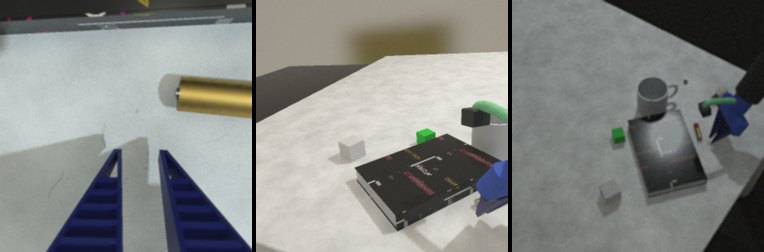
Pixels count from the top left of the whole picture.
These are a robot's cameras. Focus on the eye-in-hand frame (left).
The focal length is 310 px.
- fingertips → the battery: 4.6 centimeters
